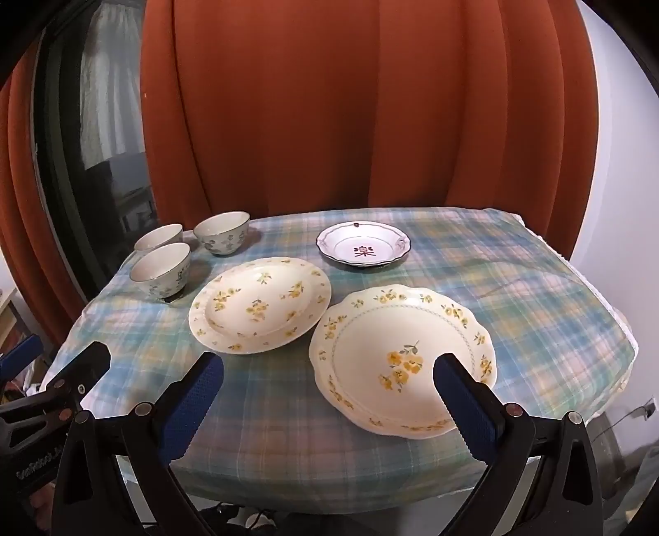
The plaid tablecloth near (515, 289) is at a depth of 0.37 m.
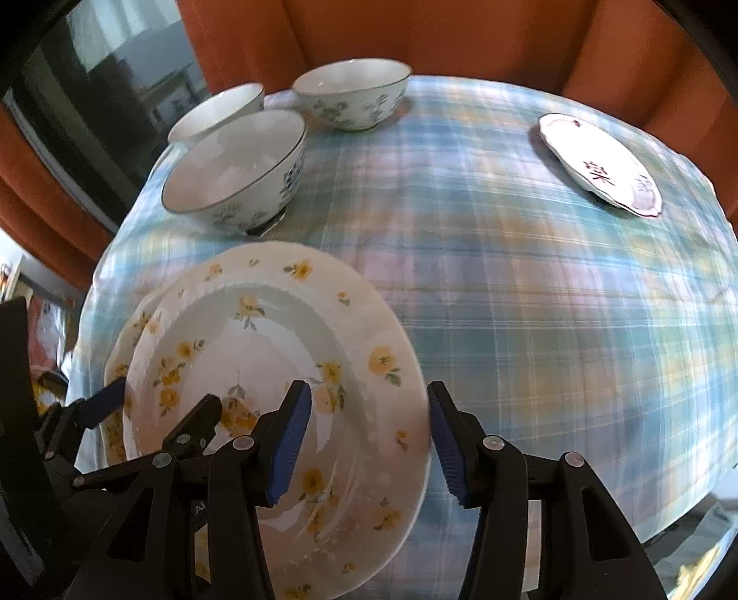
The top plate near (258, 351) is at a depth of 0.14 m.
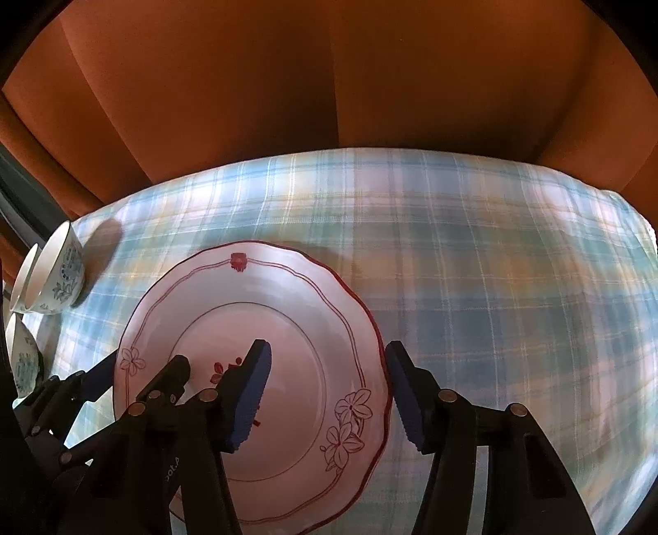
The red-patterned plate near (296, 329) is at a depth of 0.14 m.
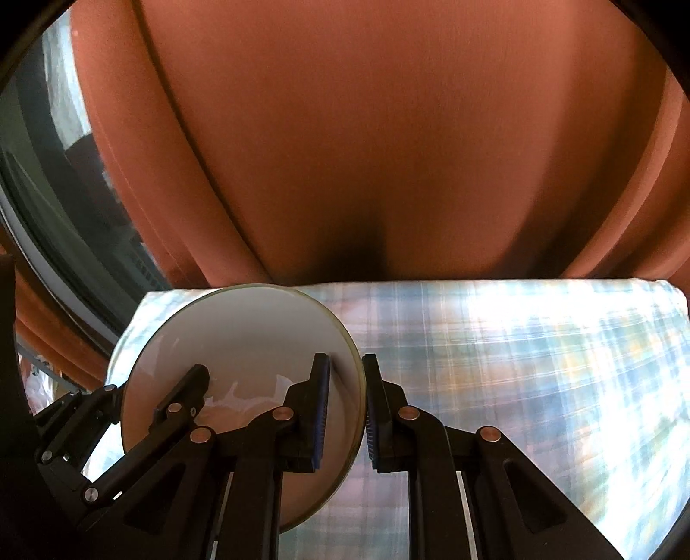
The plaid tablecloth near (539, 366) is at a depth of 0.23 m.
